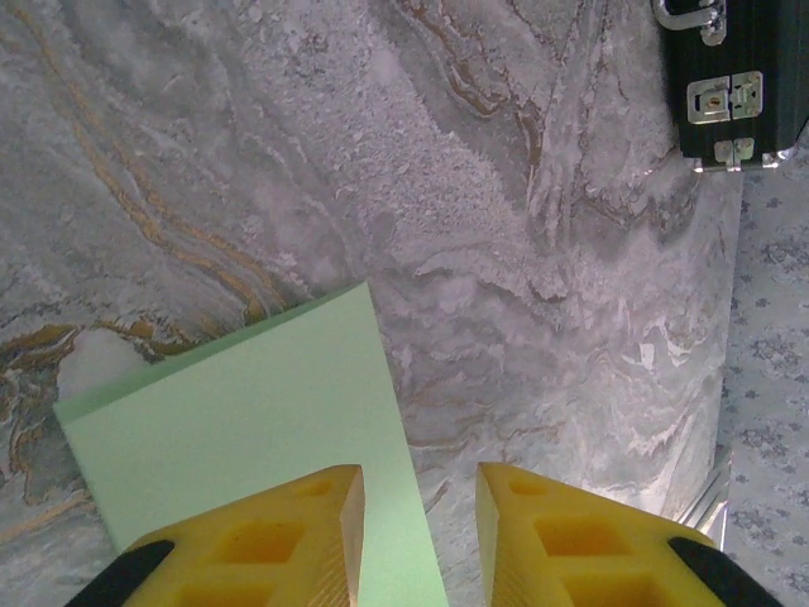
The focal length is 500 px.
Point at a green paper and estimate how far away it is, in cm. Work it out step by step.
Position in the image: (285, 398)
Opposite edges: (105, 520), (406, 445)
Span in pixels = sqrt((406 - 105)^2 + (520 - 445)^2) = 310 px
True span: about 10.2 cm
Distance = focal length * true span / span in pixels = 500 * 10.2 / 310 = 16.5 cm
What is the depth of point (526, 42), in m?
0.223
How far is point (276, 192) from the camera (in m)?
0.148
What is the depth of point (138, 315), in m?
0.126
